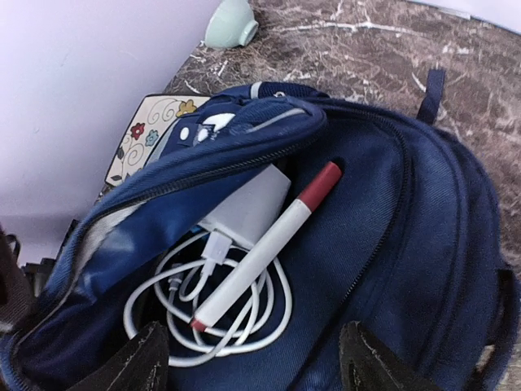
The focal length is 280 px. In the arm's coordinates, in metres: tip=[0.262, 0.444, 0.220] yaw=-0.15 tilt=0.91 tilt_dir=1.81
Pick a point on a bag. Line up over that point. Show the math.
Bag: pixel (396, 256)
Spot straight below the gripper: (299, 324)
Error right in the picture ≈ 0.055 m
Error up in the picture ≈ 0.033 m
Picture right, in the arm's axes = (cos(yaw), sin(yaw)) = (cos(-0.15), sin(-0.15)) = (0.989, -0.149)
Picture up, in the arm's axes = (-sin(yaw), cos(yaw)) = (0.149, 0.989)
Move = error right × picture right + error up × picture up = 0.055 × (0.989, -0.149) + 0.033 × (0.149, 0.989) = (0.059, 0.024) m
Target = tip + move = (0.262, 0.444) + (0.059, 0.024) = (0.321, 0.468) m
Distance to move = √(0.059² + 0.024²) = 0.064 m
Lined up before moving (within 0.02 m)? 0.064 ≥ 0.02, so no
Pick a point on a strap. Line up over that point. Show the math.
Strap: pixel (427, 113)
Spot straight below the gripper: (299, 324)
Error right in the picture ≈ 0.138 m
Error up in the picture ≈ 0.214 m
Picture right, in the arm's axes = (cos(yaw), sin(yaw)) = (cos(-0.15), sin(-0.15)) = (0.989, -0.149)
Picture up, in the arm's axes = (-sin(yaw), cos(yaw)) = (0.149, 0.989)
Move = error right × picture right + error up × picture up = 0.138 × (0.989, -0.149) + 0.214 × (0.149, 0.989) = (0.168, 0.191) m
Target = tip + move = (0.262, 0.444) + (0.168, 0.191) = (0.430, 0.635) m
Distance to move = √(0.168² + 0.191²) = 0.254 m
Lined up before moving (within 0.02 m)? 0.254 ≥ 0.02, so no
